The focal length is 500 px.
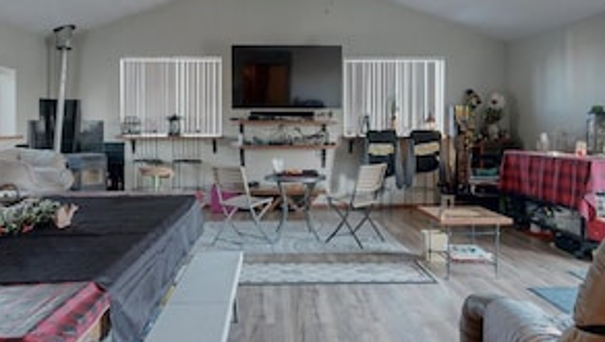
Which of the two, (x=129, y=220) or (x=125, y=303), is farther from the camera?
(x=129, y=220)

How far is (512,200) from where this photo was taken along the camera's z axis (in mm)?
6275

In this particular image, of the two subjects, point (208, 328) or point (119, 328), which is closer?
point (119, 328)

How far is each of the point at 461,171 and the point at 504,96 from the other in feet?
4.44

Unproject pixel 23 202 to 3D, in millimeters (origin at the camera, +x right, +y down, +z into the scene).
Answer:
(-1295, 134, 2282)

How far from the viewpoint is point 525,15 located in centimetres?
600

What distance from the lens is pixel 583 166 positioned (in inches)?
184

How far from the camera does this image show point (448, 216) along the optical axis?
4304mm

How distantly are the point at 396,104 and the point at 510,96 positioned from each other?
64.9 inches

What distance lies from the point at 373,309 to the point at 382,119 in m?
4.28

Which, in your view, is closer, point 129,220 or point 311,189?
point 129,220

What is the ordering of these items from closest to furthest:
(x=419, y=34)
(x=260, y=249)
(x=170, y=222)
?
1. (x=170, y=222)
2. (x=260, y=249)
3. (x=419, y=34)

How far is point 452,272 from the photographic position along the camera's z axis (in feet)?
14.1

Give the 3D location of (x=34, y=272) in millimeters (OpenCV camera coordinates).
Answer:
(-763, 280, 1417)

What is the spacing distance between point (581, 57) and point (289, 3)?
3.81 meters

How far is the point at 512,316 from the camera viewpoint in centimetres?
182

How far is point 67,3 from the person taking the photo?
564 centimetres

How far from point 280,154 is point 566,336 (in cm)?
598

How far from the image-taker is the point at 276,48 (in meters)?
6.80

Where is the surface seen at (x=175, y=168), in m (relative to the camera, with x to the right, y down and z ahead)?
(-1.87, -0.06, 7.21)

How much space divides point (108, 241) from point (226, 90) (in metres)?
5.58

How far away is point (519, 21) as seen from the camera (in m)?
6.28

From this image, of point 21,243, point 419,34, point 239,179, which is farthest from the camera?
point 419,34
